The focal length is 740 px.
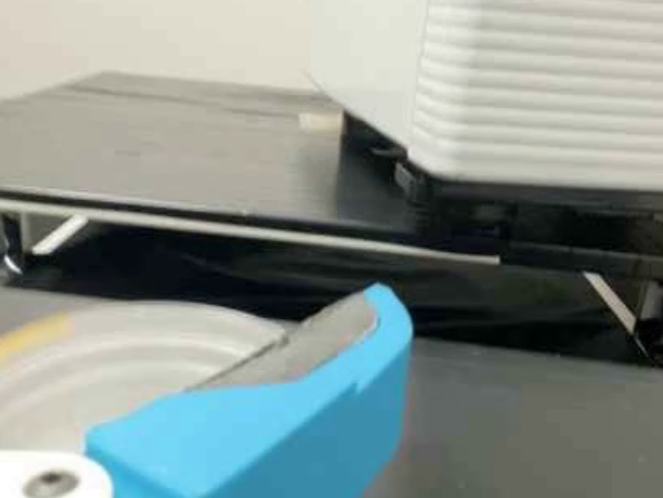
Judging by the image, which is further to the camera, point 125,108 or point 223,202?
point 125,108

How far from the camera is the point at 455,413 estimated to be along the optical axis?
0.208 meters

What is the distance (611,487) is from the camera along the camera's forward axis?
18.4cm

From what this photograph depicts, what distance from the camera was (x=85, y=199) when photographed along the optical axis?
1.248ft

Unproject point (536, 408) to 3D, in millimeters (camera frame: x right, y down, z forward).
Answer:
(58, 45, 216)

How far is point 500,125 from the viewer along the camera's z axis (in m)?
0.302

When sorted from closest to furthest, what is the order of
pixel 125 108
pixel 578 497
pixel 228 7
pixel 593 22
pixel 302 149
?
pixel 578 497 < pixel 593 22 < pixel 302 149 < pixel 125 108 < pixel 228 7

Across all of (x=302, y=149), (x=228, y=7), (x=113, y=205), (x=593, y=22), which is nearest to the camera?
(x=593, y=22)

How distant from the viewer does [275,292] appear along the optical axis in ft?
2.412

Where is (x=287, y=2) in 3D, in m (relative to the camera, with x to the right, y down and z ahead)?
(-0.058, -0.325, 0.964)

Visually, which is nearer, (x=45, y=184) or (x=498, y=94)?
(x=498, y=94)

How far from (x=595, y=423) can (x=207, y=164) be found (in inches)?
12.85

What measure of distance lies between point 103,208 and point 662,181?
265 millimetres

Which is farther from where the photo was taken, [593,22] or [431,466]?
[593,22]

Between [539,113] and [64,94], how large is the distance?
54.3cm

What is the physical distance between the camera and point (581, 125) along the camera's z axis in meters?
0.306

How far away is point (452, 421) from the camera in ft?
0.670

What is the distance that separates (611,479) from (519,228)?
0.220 m

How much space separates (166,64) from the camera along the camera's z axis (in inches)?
39.34

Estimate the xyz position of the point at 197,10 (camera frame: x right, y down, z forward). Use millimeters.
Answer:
(-180, -320, 973)

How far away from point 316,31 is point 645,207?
0.349 meters

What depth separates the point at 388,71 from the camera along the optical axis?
0.383 metres

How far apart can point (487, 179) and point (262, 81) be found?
2.437 ft
